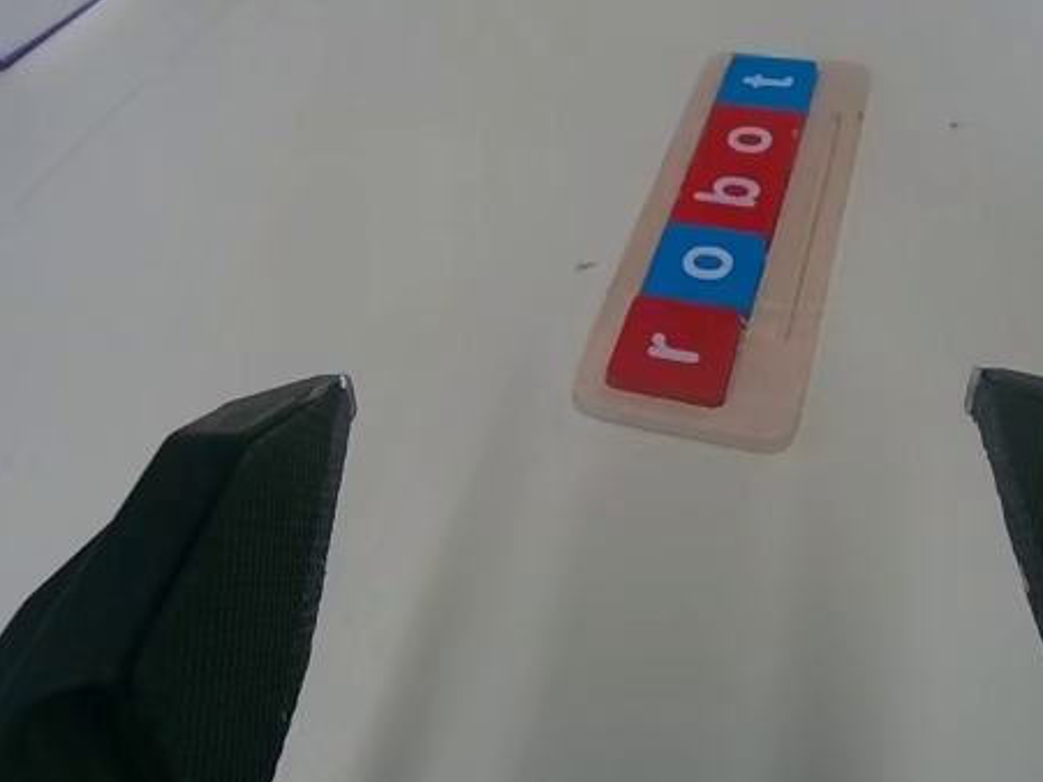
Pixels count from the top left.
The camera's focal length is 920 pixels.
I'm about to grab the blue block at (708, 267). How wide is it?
3.0 centimeters
